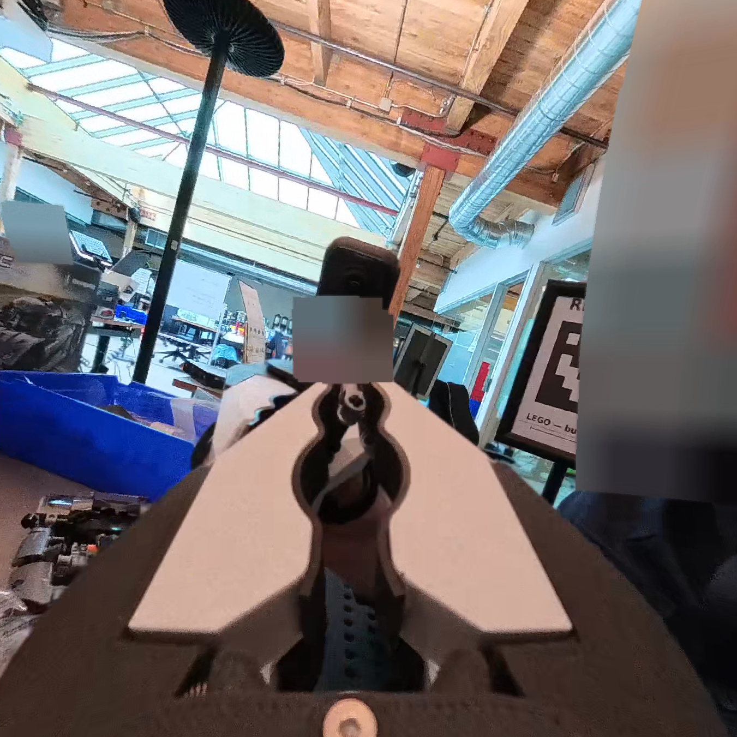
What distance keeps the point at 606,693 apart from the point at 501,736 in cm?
1.7

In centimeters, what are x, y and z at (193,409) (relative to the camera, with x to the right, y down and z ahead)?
(-27.5, 7.3, 67.7)

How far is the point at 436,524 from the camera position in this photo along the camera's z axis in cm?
7.7

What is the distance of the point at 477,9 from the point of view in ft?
11.085

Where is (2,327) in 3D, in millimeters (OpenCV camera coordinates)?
(-496, -48, 589)

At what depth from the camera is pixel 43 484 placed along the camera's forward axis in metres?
0.487

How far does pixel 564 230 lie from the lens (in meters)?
4.163

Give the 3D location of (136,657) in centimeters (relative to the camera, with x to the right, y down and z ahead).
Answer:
(-3.2, 4.0, 5.4)

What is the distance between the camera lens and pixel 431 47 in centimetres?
385.5

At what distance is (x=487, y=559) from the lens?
7.0 cm

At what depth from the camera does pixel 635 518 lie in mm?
368

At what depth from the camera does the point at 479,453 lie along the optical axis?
0.097 m

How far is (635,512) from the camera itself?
1.220 ft
